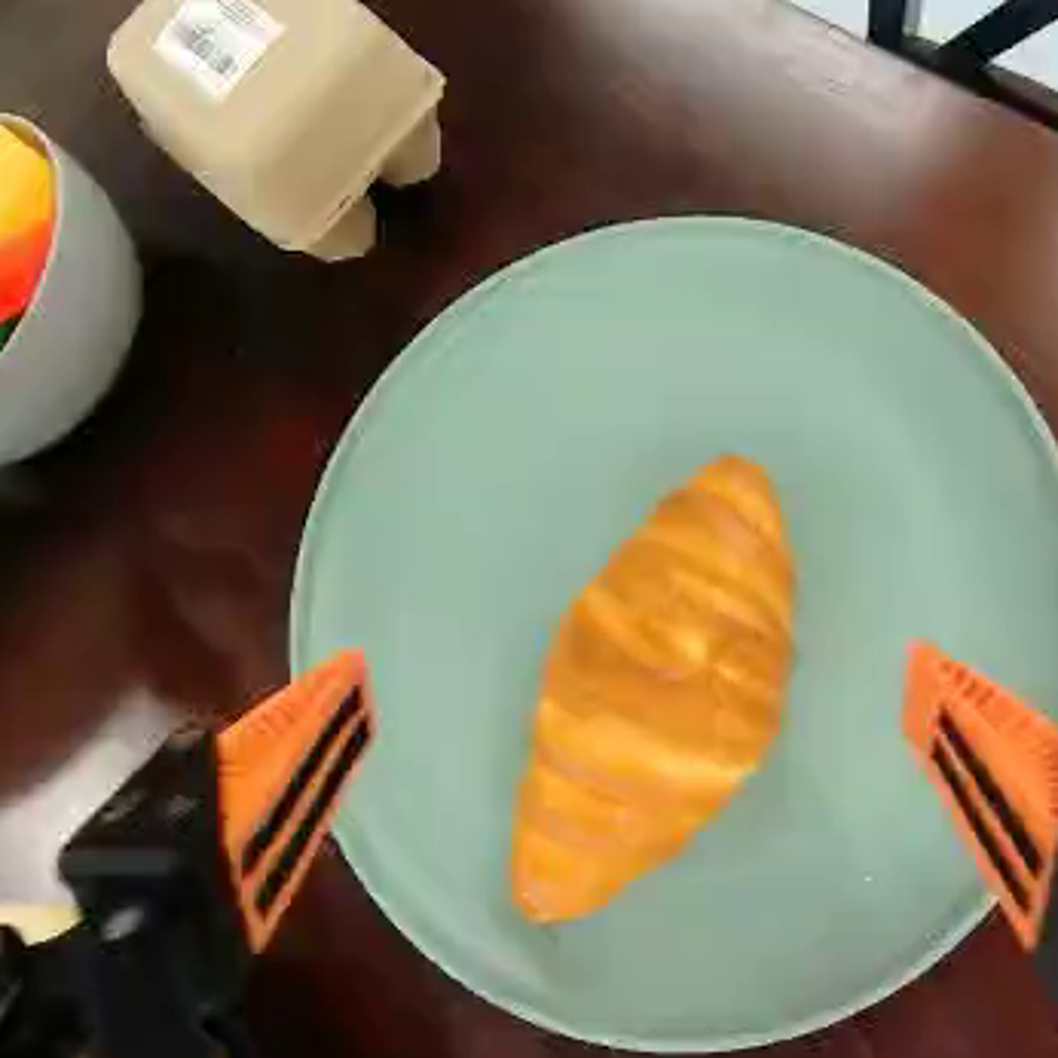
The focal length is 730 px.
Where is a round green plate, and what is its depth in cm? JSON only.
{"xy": [931, 499], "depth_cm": 22.1}
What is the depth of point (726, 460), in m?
0.225
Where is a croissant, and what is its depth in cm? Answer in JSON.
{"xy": [662, 689], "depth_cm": 19.0}
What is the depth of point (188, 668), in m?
0.288
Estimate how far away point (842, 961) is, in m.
0.192
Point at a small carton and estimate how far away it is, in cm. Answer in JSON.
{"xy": [279, 96], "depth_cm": 26.7}
